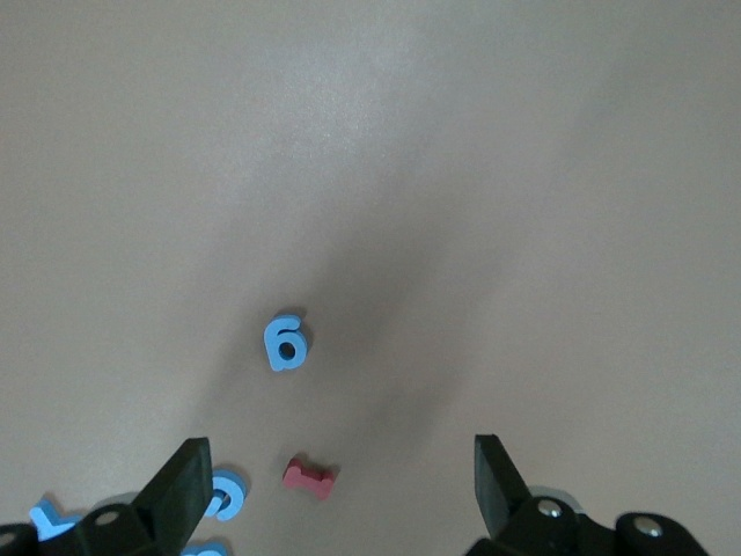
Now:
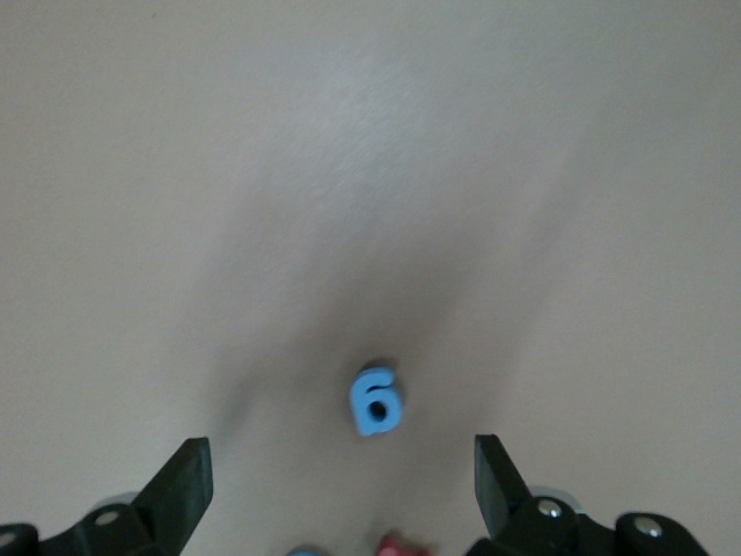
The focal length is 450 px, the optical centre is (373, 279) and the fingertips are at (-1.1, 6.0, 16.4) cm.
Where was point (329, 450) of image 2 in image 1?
[245, 382]
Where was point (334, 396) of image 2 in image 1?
[251, 336]
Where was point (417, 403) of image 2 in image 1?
[322, 346]
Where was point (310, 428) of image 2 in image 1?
[230, 363]
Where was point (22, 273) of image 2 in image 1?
out of view
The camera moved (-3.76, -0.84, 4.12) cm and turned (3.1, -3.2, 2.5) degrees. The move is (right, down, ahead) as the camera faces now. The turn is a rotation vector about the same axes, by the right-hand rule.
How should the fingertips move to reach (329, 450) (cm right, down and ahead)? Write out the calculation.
Match in image 1: (245, 382)
Lens distortion: small
Corrected for the turn = (245, 382) rotated by (-3.1, 3.2, -2.5) degrees = (275, 411)
Disparity in x = 275 − 329 = -54 px
Pixels from centre = 275 − 373 = -98 px
Depth = (focal length × move right − pixels from centre × move ahead) / disparity = (450 × (-3.76) − (-98) × 4.12) / (-54) = (-1692 − (-403.76)) / (-54) = -1288.24 / (-54) = 23.9 cm
Right of the camera = (x − centre x) × depth / focal length = (329 − 373) × 23.9 / 450 = -2.3 cm
Down from the camera = (y − centre y) × depth / focal length = (450 − 279) × 23.9 / 450 = 9.1 cm
Offset = (right, down, depth) − fingertips = (-2.3, 9.1, 23.9) − (-1.1, 6.0, 16.4) = (-1.2, 3.1, 7.5) cm
Between the fingers? no
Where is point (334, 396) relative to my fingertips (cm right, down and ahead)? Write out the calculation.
Match in image 1: (251, 336)
Lens distortion: small
Corrected for the turn = (251, 336) rotated by (-3.1, 3.2, -2.5) degrees = (280, 365)
Disparity in x = 280 − 334 = -54 px
Pixels from centre = 280 − 373 = -93 px
Depth = (focal length × move right − pixels from centre × move ahead) / disparity = (450 × (-3.76) − (-93) × 4.12) / (-54) = (-1692 − (-383.16)) / (-54) = -1308.84 / (-54) = 24.2 cm
Right of the camera = (x − centre x) × depth / focal length = (334 − 373) × 24.2 / 450 = -2.1 cm
Down from the camera = (y − centre y) × depth / focal length = (396 − 279) × 24.2 / 450 = 6.3 cm
Offset = (right, down, depth) − fingertips = (-2.1, 6.3, 24.2) − (-1.1, 6.0, 16.4) = (-1.0, 0.3, 7.8) cm
Between the fingers? no
